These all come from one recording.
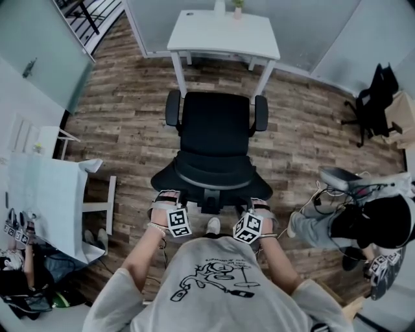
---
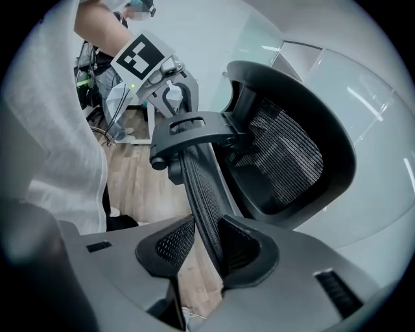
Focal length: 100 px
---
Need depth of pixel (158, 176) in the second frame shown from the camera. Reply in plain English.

Depth: 90.2 centimetres.

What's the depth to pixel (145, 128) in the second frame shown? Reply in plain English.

It's 120.7 centimetres away.

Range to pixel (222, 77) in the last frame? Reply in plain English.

Pixel (222, 77) in the last frame sits about 132.1 centimetres away.

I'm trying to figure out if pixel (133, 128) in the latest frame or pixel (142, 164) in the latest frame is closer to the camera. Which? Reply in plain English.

Looks like pixel (142, 164) in the latest frame.

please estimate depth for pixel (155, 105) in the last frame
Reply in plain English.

It's about 17.5 centimetres away.

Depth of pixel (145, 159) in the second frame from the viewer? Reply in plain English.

The camera is 94.9 centimetres from pixel (145, 159) in the second frame.

